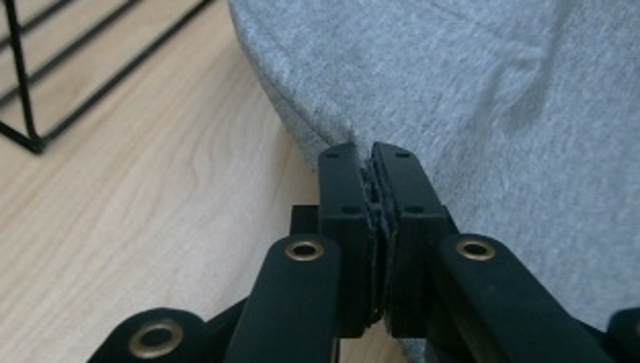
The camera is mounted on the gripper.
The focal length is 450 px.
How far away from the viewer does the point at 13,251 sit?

16.4 centimetres.

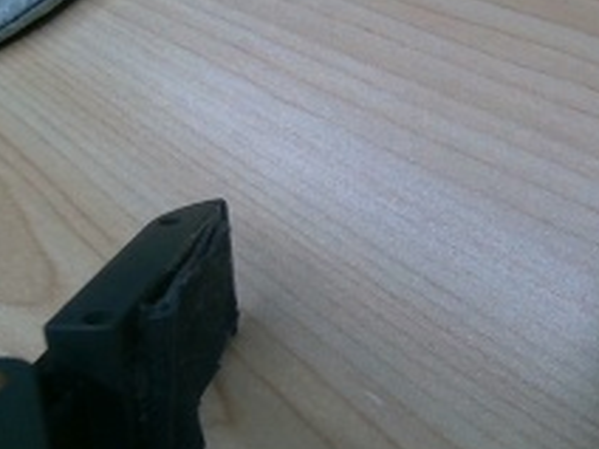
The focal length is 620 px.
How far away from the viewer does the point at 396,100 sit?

12.7 centimetres.

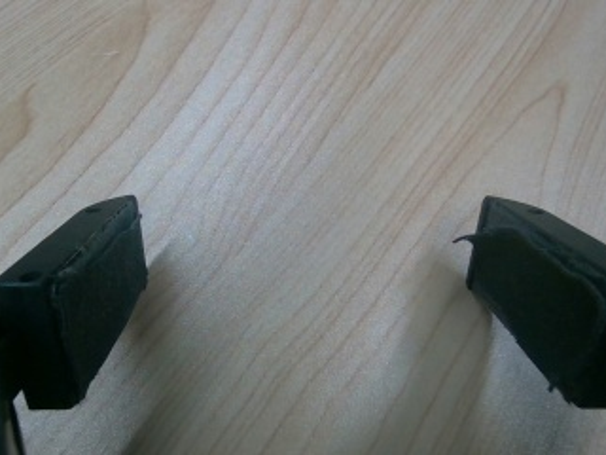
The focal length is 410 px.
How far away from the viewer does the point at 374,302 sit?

11.3 centimetres.

